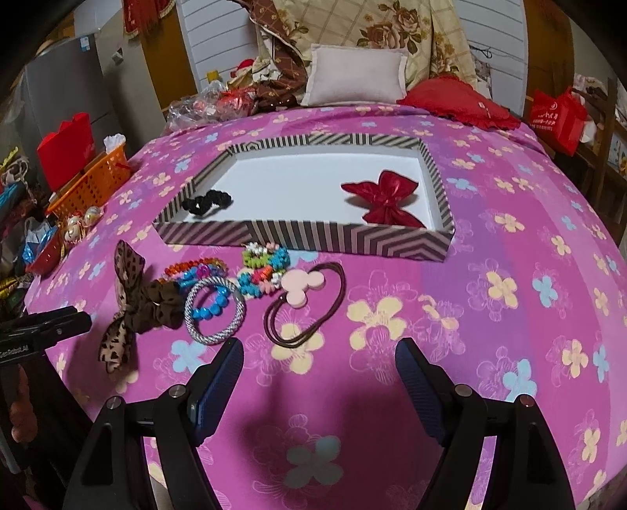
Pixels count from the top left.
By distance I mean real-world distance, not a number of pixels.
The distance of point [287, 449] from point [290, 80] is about 112 centimetres.
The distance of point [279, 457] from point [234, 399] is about 5 centimetres.
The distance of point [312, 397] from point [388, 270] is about 12 centimetres.
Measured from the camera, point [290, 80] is 75 centimetres away.
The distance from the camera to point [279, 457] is 12 centimetres.
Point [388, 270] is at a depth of 20 centimetres.
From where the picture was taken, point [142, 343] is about 18 centimetres away.
